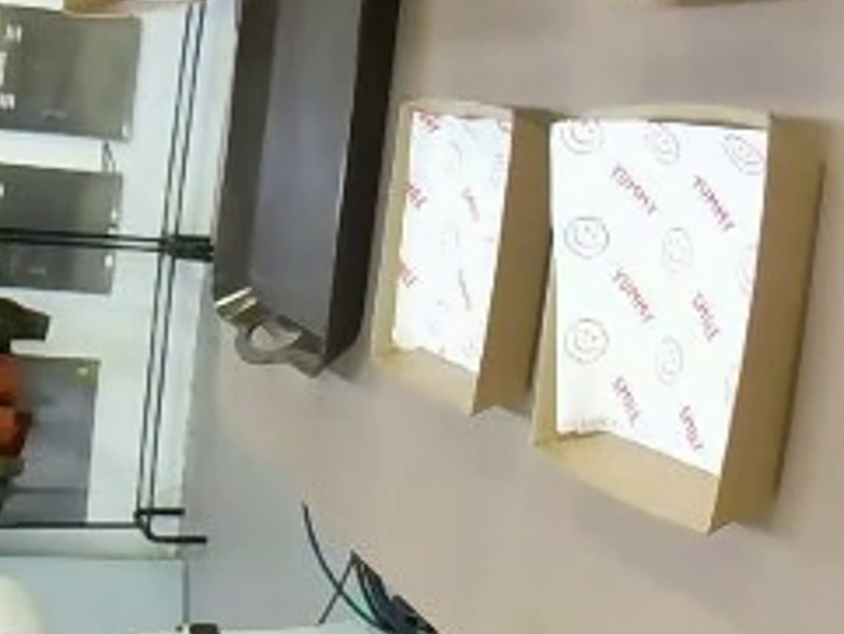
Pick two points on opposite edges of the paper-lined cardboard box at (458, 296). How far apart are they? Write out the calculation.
Physical size: about 15.0 cm
Endpoints: (445, 401), (484, 106)
Size in the image = sqrt((484 - 445)^2 + (401 - 106)^2) = 298 px
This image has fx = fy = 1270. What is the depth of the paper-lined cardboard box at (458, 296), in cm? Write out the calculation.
Depth = focal length * physical size / size in the image = 1270 * 15.0 / 298 = 63.9 cm
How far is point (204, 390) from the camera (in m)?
4.392
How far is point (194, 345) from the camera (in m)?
4.375
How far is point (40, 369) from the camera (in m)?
4.197
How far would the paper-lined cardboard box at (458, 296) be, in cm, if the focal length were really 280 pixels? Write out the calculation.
Depth = focal length * physical size / size in the image = 280 * 15.0 / 298 = 14.1 cm
